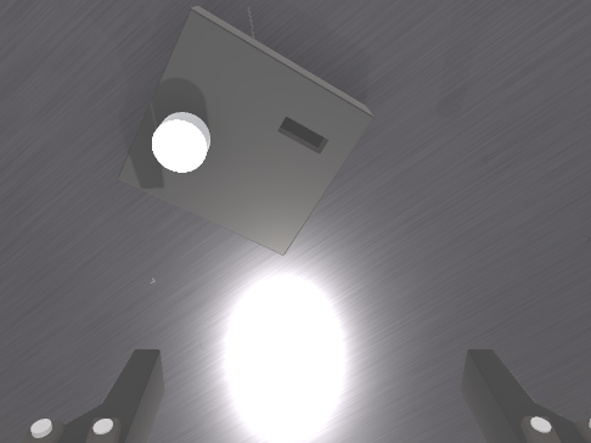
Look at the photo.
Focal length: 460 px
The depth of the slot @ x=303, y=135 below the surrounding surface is 0.008 m.
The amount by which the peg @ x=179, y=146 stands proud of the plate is 0.010 m.
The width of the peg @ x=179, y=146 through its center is 0.018 m.
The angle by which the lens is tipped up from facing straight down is 28°.
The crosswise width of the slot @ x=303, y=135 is 0.006 m.
